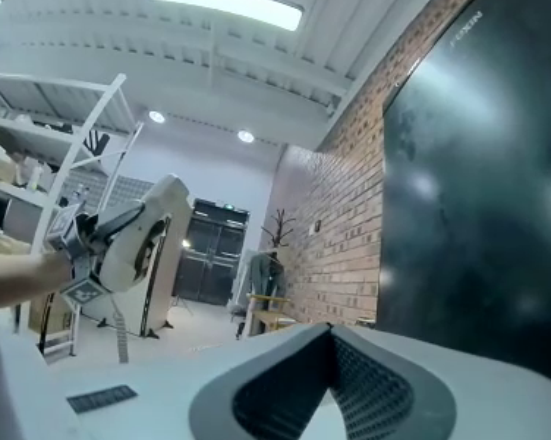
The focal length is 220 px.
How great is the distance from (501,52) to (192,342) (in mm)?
3264

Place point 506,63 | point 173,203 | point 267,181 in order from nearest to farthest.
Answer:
point 506,63, point 173,203, point 267,181

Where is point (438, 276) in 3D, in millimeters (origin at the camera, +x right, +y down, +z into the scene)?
(133, 49, 149)

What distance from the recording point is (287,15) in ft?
3.849

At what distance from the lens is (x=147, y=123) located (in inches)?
207.48

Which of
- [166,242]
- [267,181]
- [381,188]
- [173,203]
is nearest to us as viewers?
[173,203]

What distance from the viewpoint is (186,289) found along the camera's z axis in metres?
5.739

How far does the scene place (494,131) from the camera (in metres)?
0.107

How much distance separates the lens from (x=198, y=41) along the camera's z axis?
1.726 m

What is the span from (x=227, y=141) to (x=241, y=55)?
394.2 centimetres

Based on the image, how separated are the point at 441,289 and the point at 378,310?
0.107m

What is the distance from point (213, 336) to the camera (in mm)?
3064

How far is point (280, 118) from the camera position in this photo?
2200mm

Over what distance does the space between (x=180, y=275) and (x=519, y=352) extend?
642.2cm

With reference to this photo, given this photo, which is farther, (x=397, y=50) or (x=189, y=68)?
(x=189, y=68)

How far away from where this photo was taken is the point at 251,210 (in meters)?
5.649

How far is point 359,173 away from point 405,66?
0.671 metres

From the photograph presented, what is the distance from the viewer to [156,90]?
225.9cm

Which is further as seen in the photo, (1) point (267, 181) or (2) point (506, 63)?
(1) point (267, 181)

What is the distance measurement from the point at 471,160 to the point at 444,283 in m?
0.106

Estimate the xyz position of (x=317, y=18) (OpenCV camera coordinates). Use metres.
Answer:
(0.233, -1.656, 1.434)

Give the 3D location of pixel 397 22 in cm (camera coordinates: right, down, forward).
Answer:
(74.2, -138.5, 105.8)

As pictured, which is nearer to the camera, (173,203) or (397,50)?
(173,203)
